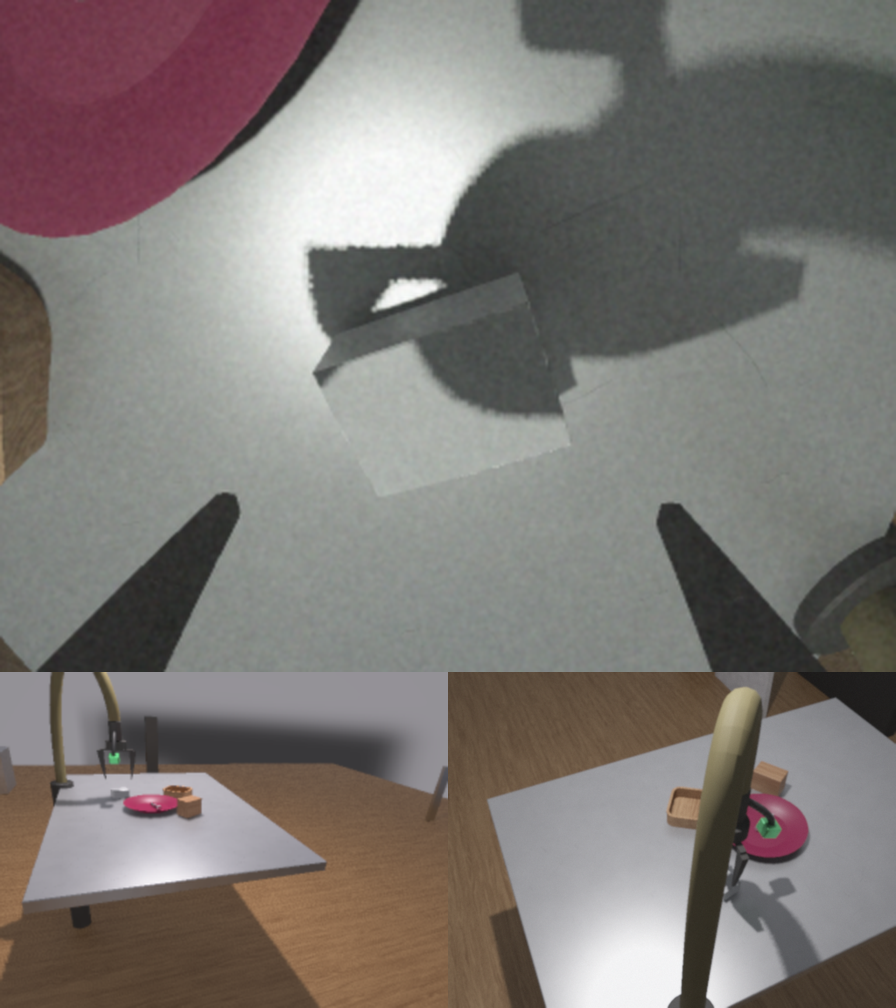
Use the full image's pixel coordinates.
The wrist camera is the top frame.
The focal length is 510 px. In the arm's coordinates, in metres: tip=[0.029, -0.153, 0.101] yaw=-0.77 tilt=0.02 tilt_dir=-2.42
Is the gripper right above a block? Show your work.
Block: at (444, 389)
Spot straight below the gripper: (451, 419)
Offset right in the picture ≈ -0.002 m
Offset up in the picture ≈ 0.009 m
Picture right, in the arm's axes = (cos(yaw), sin(yaw)) = (cos(-0.77), sin(-0.77)) = (0.718, -0.696)
Picture up, in the arm's axes = (-sin(yaw), cos(yaw)) = (0.696, 0.718)
Move = offset right × picture right + offset up × picture up = -0.002 × (0.718, -0.696) + 0.009 × (0.696, 0.718) = (0.005, 0.008) m
Target = tip + move = (0.029, -0.153) + (0.005, 0.008) = (0.034, -0.145) m
Distance to move = √(0.005² + 0.008²) = 0.009 m
Lined up (within 0.02 m)? 0.009 < 0.02, so yes
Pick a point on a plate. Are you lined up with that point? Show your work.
Plate: at (167, 12)
Spot straight below the gripper: (451, 419)
Offset right in the picture ≈ -0.091 m
Offset up in the picture ≈ 0.121 m
Picture right, in the arm's axes = (cos(yaw), sin(yaw)) = (cos(-0.77), sin(-0.77)) = (0.718, -0.696)
Picture up, in the arm's axes = (-sin(yaw), cos(yaw)) = (0.696, 0.718)
Move = offset right × picture right + offset up × picture up = -0.091 × (0.718, -0.696) + 0.121 × (0.696, 0.718) = (0.019, 0.150) m
Target = tip + move = (0.029, -0.153) + (0.019, 0.150) = (0.048, -0.003) m
Distance to move = √(0.019² + 0.150²) = 0.151 m
Lined up (within 0.02 m)? 0.151 ≥ 0.02, so no
